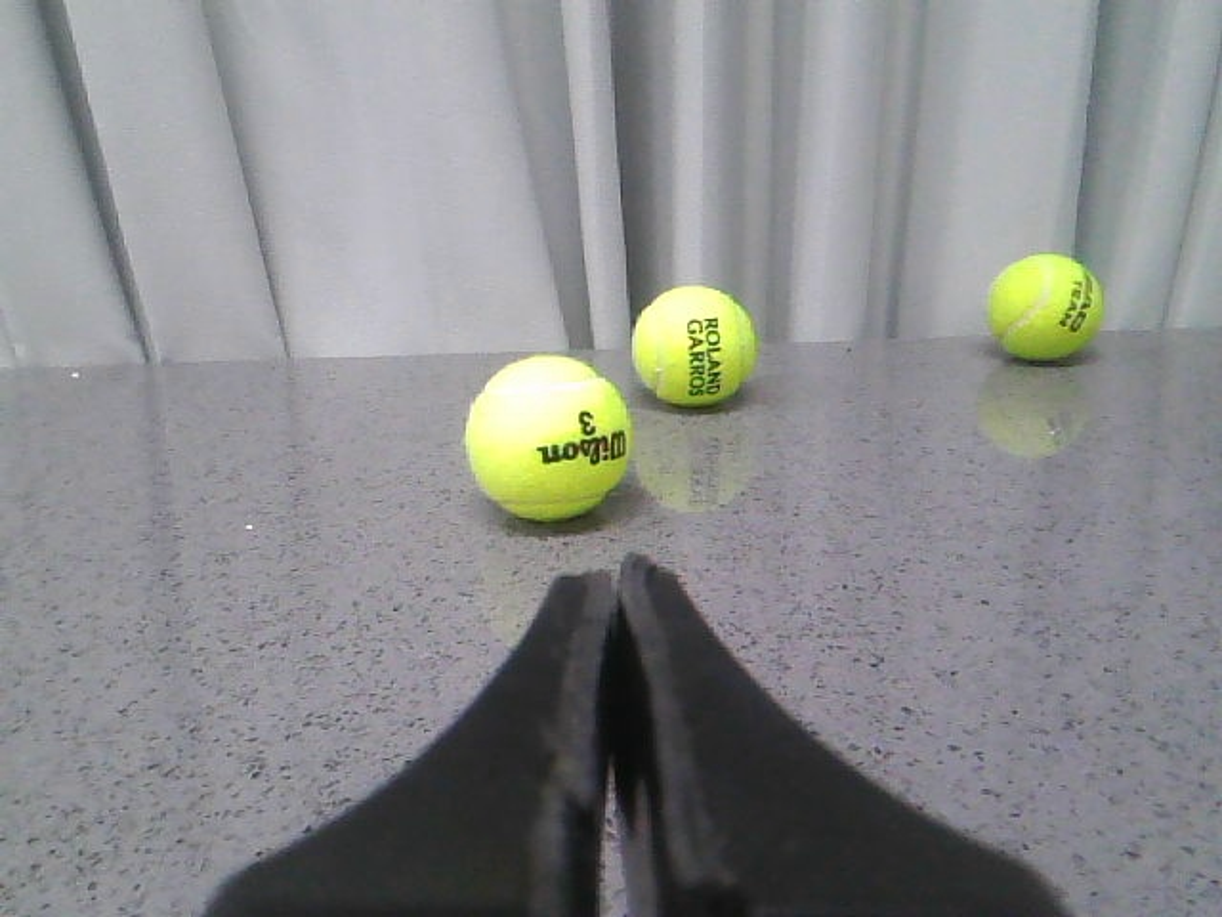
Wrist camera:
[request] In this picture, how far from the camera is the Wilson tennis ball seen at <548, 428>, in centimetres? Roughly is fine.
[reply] 36
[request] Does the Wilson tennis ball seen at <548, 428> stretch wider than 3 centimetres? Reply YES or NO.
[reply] YES.
